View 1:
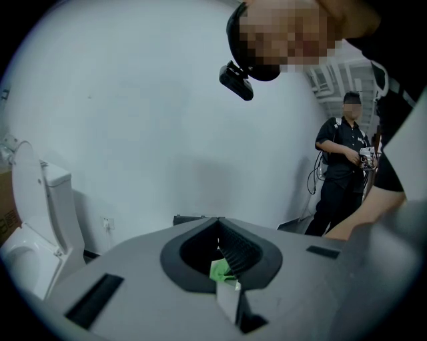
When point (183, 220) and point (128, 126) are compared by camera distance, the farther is point (183, 220).
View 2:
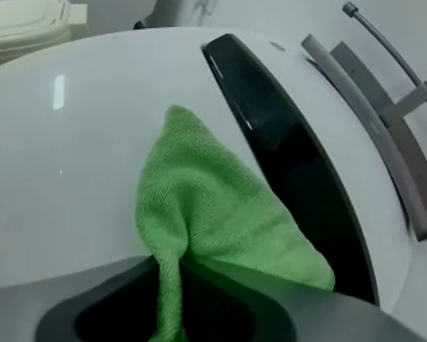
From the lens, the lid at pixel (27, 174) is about 10.5 cm away.
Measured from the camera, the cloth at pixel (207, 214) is 11.1 cm away.
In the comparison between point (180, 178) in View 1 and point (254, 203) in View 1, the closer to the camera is point (180, 178) in View 1.
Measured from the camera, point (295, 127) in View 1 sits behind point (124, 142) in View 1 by 47.5 cm.
